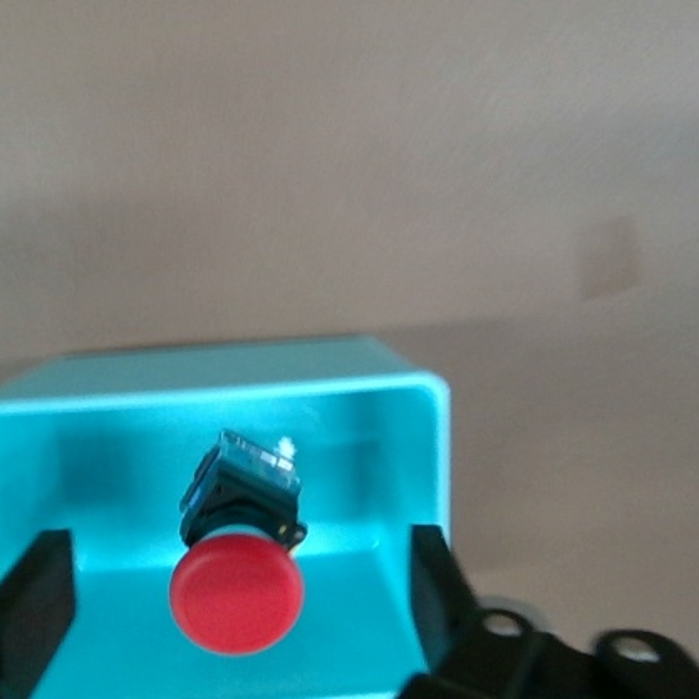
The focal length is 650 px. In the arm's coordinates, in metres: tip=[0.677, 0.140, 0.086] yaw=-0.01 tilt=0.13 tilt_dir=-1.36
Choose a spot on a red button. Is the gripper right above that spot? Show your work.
Red button: pixel (237, 582)
Spot straight below the gripper: (251, 414)
Gap right in the picture: about -0.004 m
Gap up in the picture: about -0.019 m
Picture right, in the arm's axes = (cos(yaw), sin(yaw)) = (cos(-0.01), sin(-0.01)) = (1.000, -0.010)
Picture up, in the arm's axes = (-sin(yaw), cos(yaw)) = (0.010, 1.000)
Move = gap right * picture right + gap up * picture up = -0.004 * (1.000, -0.010) + (-0.019) * (0.010, 1.000) = (-0.004, -0.019) m
Target = tip + move = (0.677, 0.140) + (-0.004, -0.019) = (0.673, 0.121) m
Length of the move = sqrt((-0.004)^2 + (-0.019)^2) = 0.019 m
Lined up (within 0.02 m)? 0.019 < 0.02, so yes
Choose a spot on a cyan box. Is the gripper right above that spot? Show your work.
Cyan box: pixel (88, 446)
Spot straight below the gripper: (251, 414)
Gap right in the picture: about -0.065 m
Gap up in the picture: about -0.011 m
Picture right, in the arm's axes = (cos(yaw), sin(yaw)) = (cos(-0.01), sin(-0.01)) = (1.000, -0.010)
Picture up, in the arm's axes = (-sin(yaw), cos(yaw)) = (0.010, 1.000)
Move = gap right * picture right + gap up * picture up = -0.065 * (1.000, -0.010) + (-0.011) * (0.010, 1.000) = (-0.065, -0.010) m
Target = tip + move = (0.677, 0.140) + (-0.065, -0.010) = (0.612, 0.130) m
Length of the move = sqrt((-0.065)^2 + (-0.010)^2) = 0.066 m
Lined up (within 0.02 m)? 0.066 >= 0.02, so no
